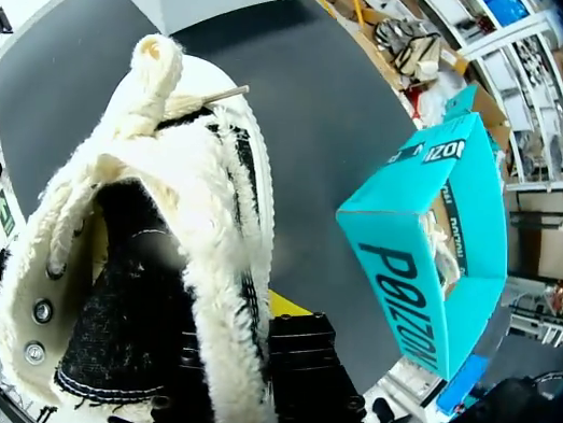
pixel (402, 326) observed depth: 32.9 cm
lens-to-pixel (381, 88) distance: 36.8 cm
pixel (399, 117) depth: 38.0 cm
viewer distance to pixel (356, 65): 35.3 cm
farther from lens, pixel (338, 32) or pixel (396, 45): pixel (396, 45)
